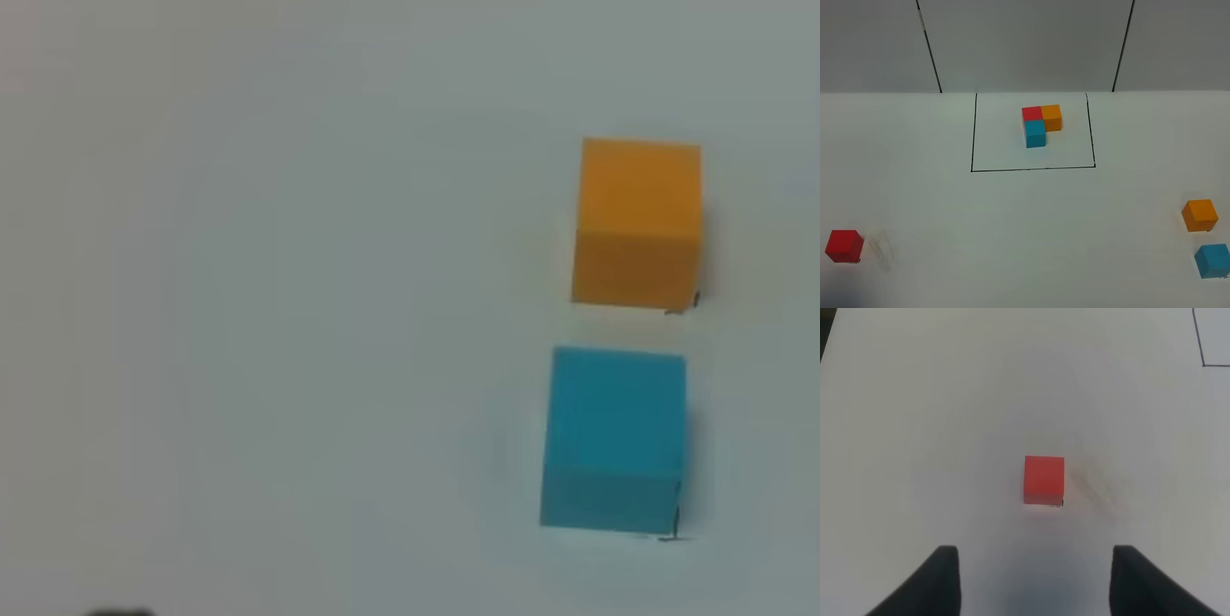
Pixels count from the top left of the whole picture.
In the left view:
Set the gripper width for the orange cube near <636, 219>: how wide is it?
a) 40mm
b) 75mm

a)

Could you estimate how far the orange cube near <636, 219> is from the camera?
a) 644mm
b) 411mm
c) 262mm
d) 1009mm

b)

